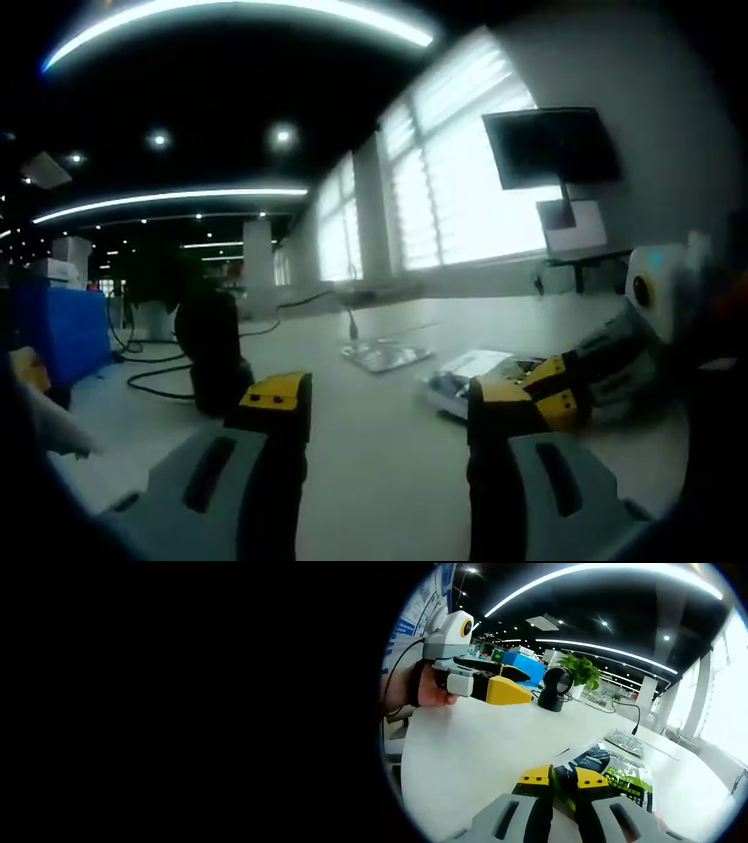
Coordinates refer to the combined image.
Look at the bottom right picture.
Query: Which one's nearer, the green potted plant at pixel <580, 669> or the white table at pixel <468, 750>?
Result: white table
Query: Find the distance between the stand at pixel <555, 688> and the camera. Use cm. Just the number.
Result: 35.6
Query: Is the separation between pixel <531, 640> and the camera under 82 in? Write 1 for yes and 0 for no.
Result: 0
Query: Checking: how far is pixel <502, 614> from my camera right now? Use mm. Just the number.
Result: 3335
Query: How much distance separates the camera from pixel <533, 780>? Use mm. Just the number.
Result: 76
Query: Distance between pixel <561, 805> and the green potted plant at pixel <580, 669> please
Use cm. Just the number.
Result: 80.5
